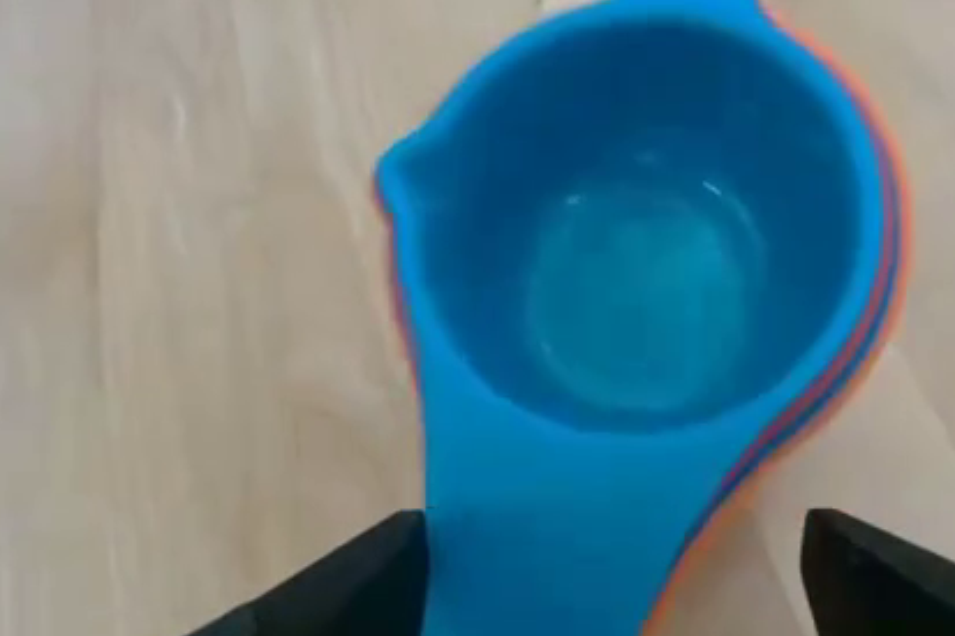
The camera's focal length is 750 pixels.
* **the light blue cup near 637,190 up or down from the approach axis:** Up.
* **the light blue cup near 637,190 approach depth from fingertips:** 3.9 cm.
